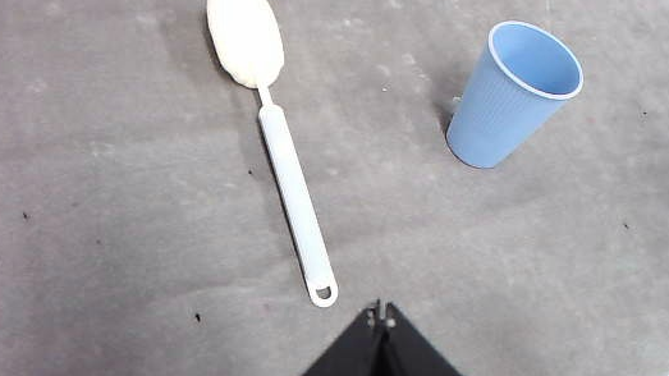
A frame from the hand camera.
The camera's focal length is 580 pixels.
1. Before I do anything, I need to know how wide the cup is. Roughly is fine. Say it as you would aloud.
Sixty-six millimetres
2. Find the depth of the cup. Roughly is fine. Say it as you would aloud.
Four hundred twenty-two millimetres
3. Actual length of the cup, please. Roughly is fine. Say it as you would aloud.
One hundred seventeen millimetres
